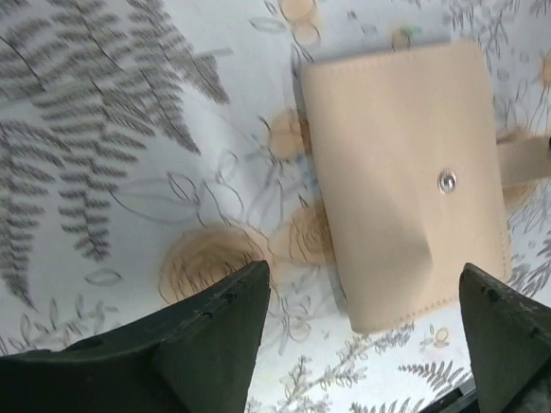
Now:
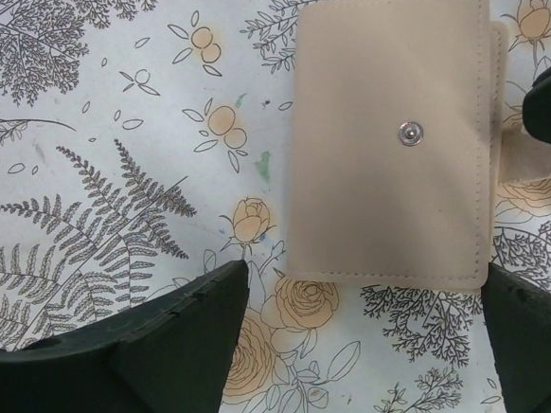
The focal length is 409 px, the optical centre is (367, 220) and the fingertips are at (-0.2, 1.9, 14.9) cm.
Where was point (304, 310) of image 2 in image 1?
[314, 246]
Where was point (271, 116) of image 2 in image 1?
[351, 33]
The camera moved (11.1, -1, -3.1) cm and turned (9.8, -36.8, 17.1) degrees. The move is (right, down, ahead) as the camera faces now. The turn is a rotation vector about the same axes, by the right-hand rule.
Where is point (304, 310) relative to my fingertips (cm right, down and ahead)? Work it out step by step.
Match in image 1: (314, 246)
Lens distortion: small
Corrected for the turn = (314, 246) rotated by (-9.8, 36.8, -17.1) degrees = (622, 301)
Parallax in x = 622 - 304 = 318 px
Pixels from centre = 622 - 367 = 255 px
Depth = (focal length * move right - pixels from centre * move ahead) / parallax = (409 * 11.1 - 255 * (-3.1)) / 318 = (4539.9 - (-790.5)) / 318 = 5330.4 / 318 = 16.8 cm
Right of the camera = (x - centre x) * depth / focal length = (304 - 367) * 16.8 / 409 = -2.6 cm
Down from the camera = (y - centre y) * depth / focal length = (310 - 220) * 16.8 / 409 = 3.7 cm
From the fingertips = (right, down, depth) - fingertips = (-2.6, 3.7, 16.8) - (-0.2, 1.9, 14.9) = (-2.4, 1.8, 1.9) cm
If I closed now, would that point be between the fingertips? no
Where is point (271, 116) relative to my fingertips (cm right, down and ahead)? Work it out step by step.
Match in image 1: (351, 33)
Lens distortion: small
Corrected for the turn = (351, 33) rotated by (-9.8, 36.8, -17.1) degrees = (580, 63)
Parallax in x = 580 - 271 = 309 px
Pixels from centre = 580 - 367 = 213 px
Depth = (focal length * move right - pixels from centre * move ahead) / parallax = (409 * 11.1 - 213 * (-3.1)) / 309 = (4539.9 - (-660.3)) / 309 = 5200.2 / 309 = 16.8 cm
Right of the camera = (x - centre x) * depth / focal length = (271 - 367) * 16.8 / 409 = -3.9 cm
Down from the camera = (y - centre y) * depth / focal length = (116 - 220) * 16.8 / 409 = -4.3 cm
From the fingertips = (right, down, depth) - fingertips = (-3.9, -4.3, 16.8) - (-0.2, 1.9, 14.9) = (-3.7, -6.2, 1.9) cm
If I closed now, would that point be between the fingertips? no
